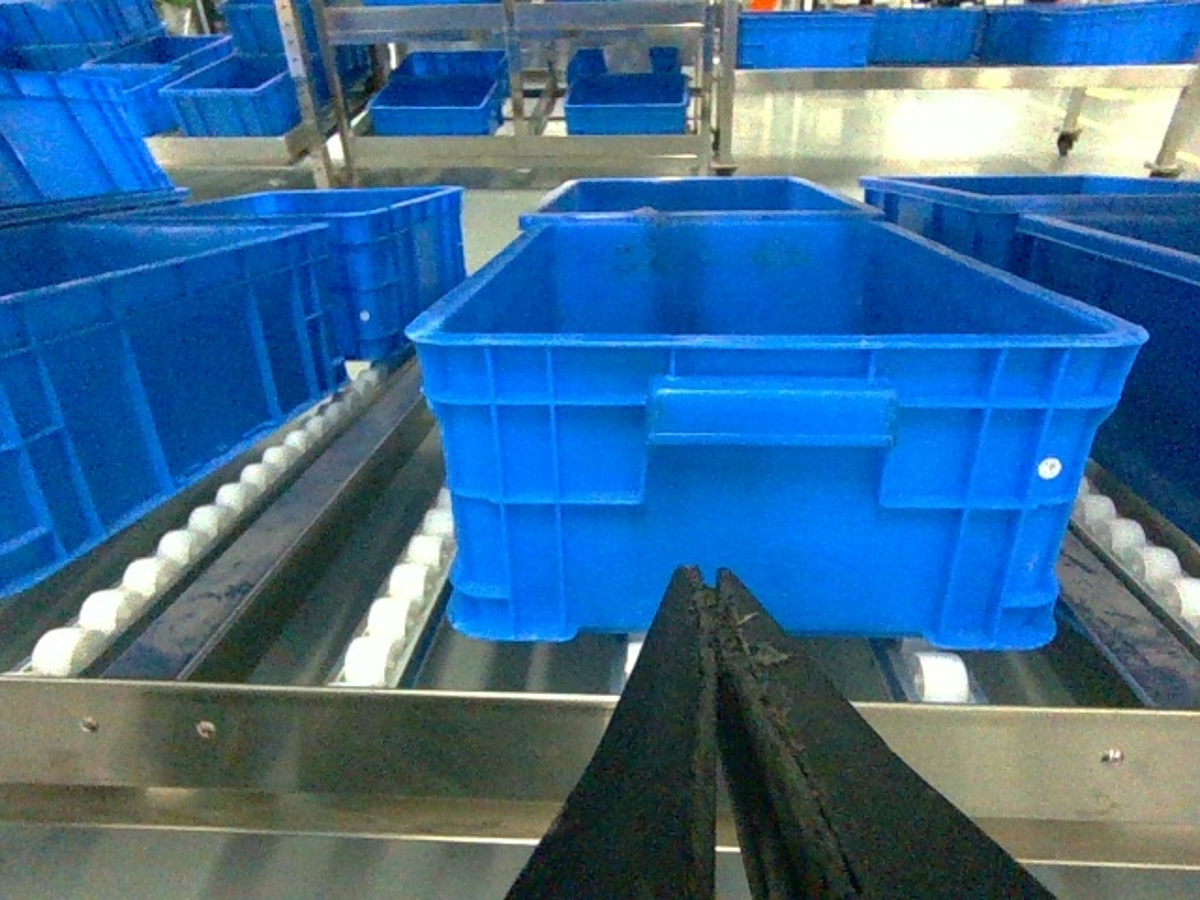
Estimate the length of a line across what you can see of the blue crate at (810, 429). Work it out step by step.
Actual span ≈ 29.2 cm
Edges: (439, 422), (1092, 435)
Span in the image = sqrt((1092 - 439)^2 + (435 - 422)^2) = 653 px
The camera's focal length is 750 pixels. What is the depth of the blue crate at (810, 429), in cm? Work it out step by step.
Depth = focal length * actual span / span in the image = 750 * 29.2 / 653 = 33.5 cm
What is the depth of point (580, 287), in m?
0.72
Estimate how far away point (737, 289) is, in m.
0.72
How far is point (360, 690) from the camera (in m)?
0.34
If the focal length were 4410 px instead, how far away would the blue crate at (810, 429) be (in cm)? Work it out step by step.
Depth = focal length * actual span / span in the image = 4410 * 29.2 / 653 = 197.2 cm
